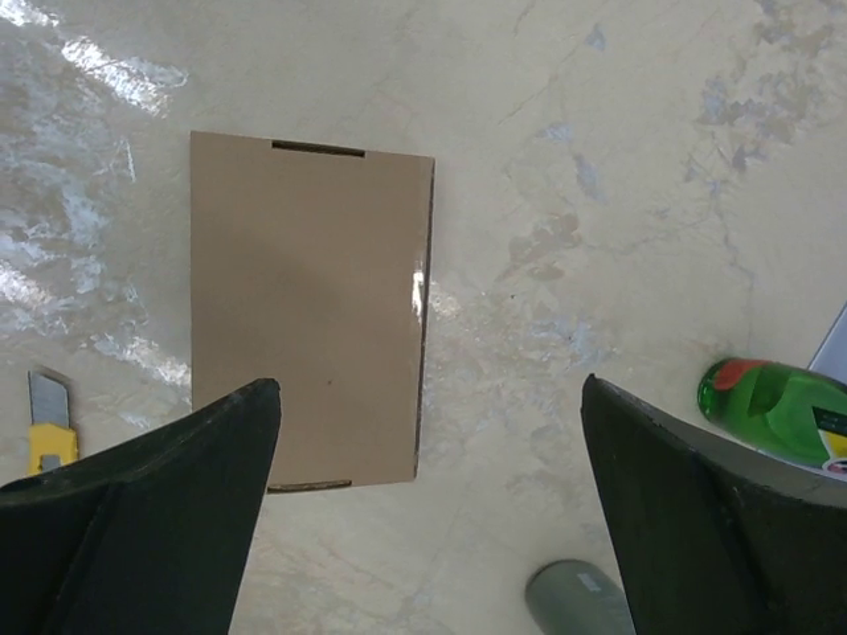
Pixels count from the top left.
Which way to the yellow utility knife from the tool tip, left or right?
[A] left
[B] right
A
